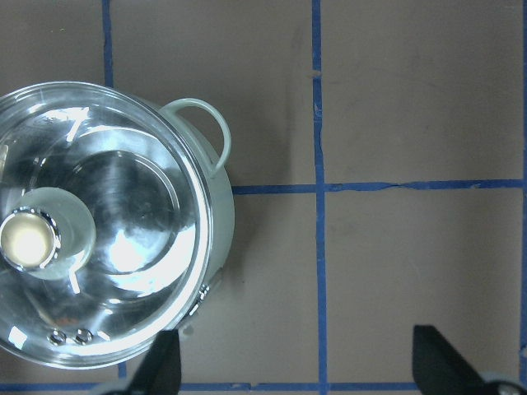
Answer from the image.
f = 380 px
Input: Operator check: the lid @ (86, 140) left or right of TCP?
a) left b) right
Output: a
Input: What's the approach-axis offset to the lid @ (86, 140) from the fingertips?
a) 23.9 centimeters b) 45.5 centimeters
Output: a
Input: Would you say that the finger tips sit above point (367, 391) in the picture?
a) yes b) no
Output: a
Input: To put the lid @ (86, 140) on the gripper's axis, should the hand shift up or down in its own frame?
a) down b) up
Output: b
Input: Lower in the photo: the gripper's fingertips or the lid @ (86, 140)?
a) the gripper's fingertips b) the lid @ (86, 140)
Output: a
